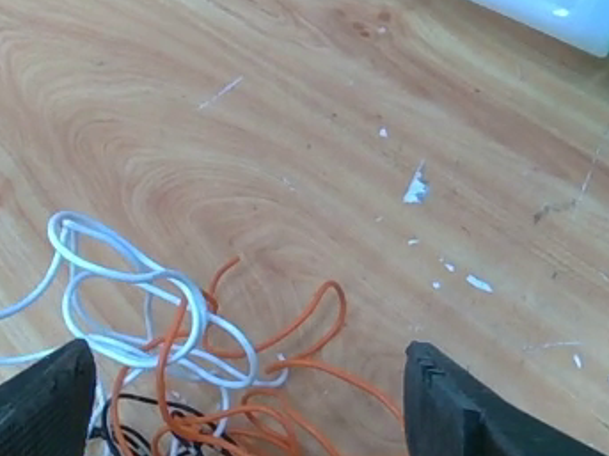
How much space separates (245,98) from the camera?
0.308 m

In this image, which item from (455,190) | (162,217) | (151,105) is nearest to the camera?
(455,190)

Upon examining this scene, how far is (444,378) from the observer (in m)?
0.120

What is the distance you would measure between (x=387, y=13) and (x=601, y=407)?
0.176 m

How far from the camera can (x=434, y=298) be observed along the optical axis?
24.7 cm

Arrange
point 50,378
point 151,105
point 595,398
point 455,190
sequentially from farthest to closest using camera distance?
point 151,105 > point 455,190 > point 595,398 > point 50,378

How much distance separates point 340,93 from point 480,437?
21.7 cm

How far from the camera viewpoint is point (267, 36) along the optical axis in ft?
1.058

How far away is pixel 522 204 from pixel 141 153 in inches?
5.80

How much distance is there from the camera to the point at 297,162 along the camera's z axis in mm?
286

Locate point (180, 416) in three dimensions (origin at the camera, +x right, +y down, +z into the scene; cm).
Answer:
(-3.9, 5.9, 23.4)

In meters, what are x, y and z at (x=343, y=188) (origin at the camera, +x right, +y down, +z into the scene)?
(0.014, -0.014, 0.276)

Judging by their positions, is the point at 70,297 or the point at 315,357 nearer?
the point at 315,357

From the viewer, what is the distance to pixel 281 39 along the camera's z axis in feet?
1.048

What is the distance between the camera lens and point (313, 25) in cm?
32.1

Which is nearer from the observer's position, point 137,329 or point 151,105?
point 137,329

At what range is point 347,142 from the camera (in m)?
0.286

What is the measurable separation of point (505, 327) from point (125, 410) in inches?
4.92

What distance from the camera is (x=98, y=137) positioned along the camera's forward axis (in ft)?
1.030

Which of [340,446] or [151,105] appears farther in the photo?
[151,105]

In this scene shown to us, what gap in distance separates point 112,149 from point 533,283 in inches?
6.73

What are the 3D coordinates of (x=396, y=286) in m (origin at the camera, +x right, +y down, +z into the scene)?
(0.030, 0.019, 0.252)

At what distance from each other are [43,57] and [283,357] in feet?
0.626
